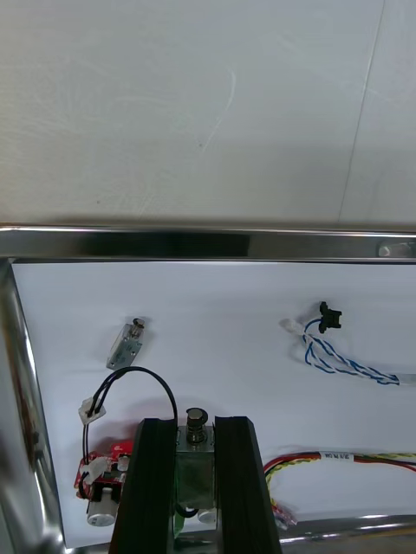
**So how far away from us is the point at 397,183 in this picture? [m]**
0.155m

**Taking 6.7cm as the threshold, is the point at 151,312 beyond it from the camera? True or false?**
true

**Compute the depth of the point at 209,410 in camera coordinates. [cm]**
19.6cm

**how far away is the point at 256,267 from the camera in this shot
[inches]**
6.3in

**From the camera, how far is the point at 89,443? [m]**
0.196m

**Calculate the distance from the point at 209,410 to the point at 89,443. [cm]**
7.2cm

